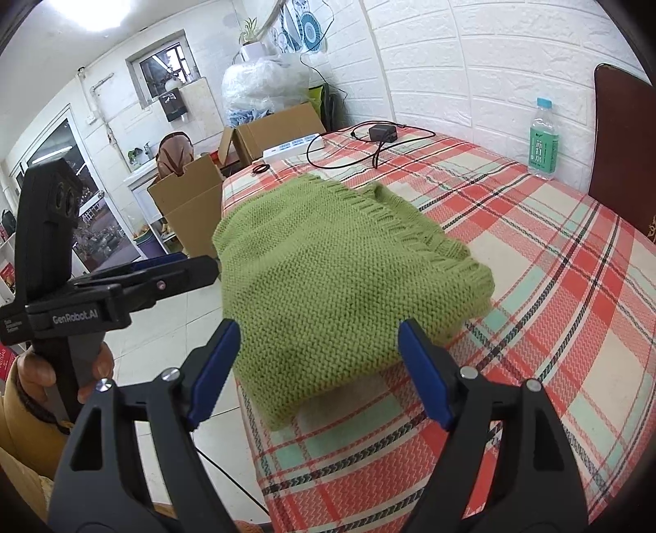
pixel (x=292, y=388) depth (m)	0.14
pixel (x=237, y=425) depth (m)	0.74
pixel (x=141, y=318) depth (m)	1.34
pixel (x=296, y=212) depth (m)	0.31
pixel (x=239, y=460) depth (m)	0.63
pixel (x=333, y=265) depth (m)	0.21
